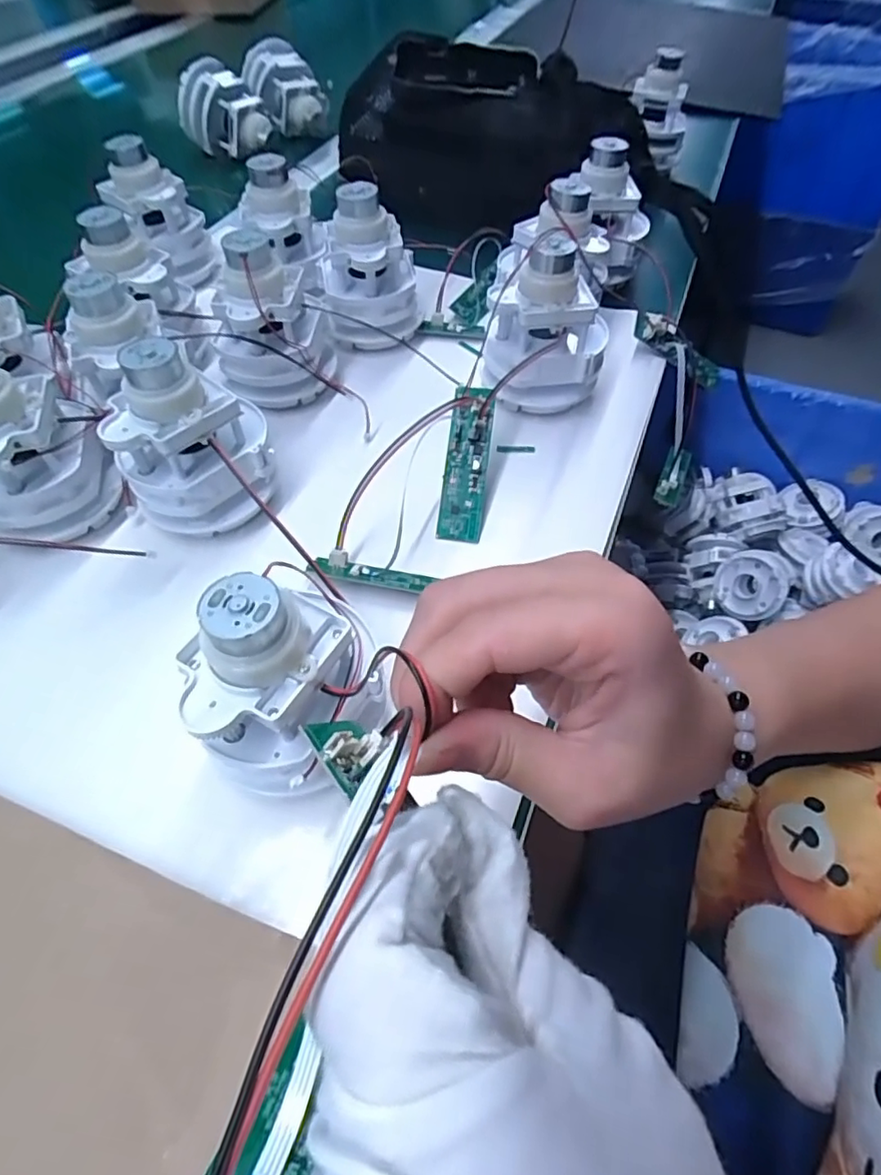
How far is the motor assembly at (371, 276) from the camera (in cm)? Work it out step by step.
Endpoints: (356, 181), (377, 351)
True span: about 10.7 cm
Apparent span = sqrt((377 - 356)^2 + (351 - 181)^2) = 171 px
Focal length: about 590 px
Distance = focal length * true span / apparent span = 590 * 10.7 / 171 = 36.9 cm
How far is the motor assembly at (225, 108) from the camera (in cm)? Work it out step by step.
Endpoints: (183, 69), (258, 151)
True span: about 10.5 cm
Apparent span = sqrt((258 - 183)^2 + (151 - 69)^2) = 111 px
Distance = focal length * true span / apparent span = 590 * 10.5 / 111 = 55.8 cm
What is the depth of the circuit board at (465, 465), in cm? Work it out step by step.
Endpoints: (478, 388), (458, 542)
True span: about 7.9 cm
Apparent span = sqrt((478 - 458)^2 + (542 - 388)^2) = 155 px
Distance = focal length * true span / apparent span = 590 * 7.9 / 155 = 30.1 cm
